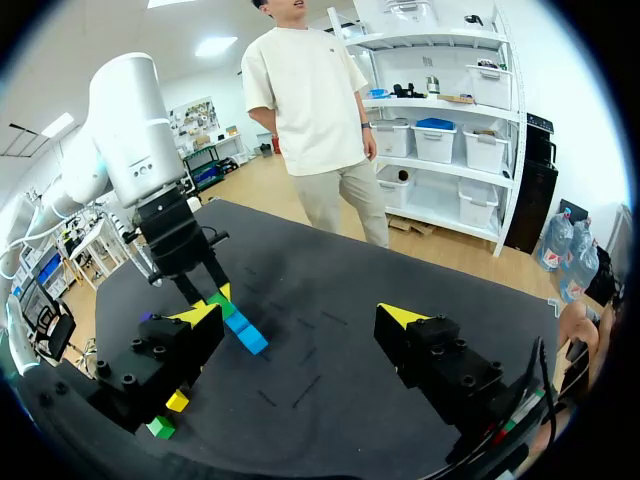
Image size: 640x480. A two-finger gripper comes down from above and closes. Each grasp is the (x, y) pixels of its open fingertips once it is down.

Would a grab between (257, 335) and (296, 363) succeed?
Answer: No

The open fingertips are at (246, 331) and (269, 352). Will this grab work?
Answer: Yes

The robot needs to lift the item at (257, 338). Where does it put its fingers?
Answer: [[244, 352], [267, 333]]

